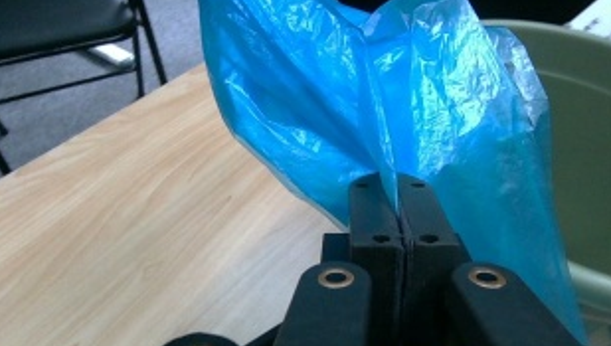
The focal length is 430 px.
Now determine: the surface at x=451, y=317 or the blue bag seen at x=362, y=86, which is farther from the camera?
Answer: the blue bag seen at x=362, y=86
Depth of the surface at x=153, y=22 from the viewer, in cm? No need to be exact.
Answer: approx. 200 centimetres
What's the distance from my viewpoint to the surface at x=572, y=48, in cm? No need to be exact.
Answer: approx. 28 centimetres
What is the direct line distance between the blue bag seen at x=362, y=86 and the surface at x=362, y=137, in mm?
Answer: approx. 18 millimetres
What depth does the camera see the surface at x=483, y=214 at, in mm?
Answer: approx. 129 millimetres
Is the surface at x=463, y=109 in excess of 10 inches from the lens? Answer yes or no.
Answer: no
